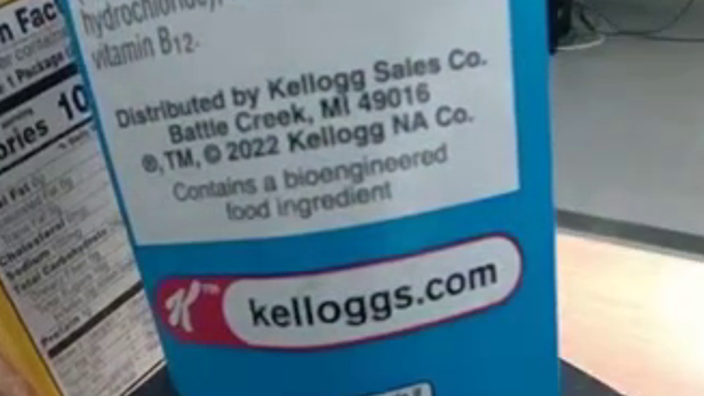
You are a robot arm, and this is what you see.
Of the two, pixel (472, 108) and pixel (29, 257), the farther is pixel (29, 257).
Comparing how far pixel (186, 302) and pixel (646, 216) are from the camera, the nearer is pixel (186, 302).
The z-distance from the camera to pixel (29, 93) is 11.8 cm.
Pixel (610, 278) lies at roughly 18.2 cm from the camera.
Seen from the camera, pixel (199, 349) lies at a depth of 6.0 cm.
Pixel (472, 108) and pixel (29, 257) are 10.1 cm apart.
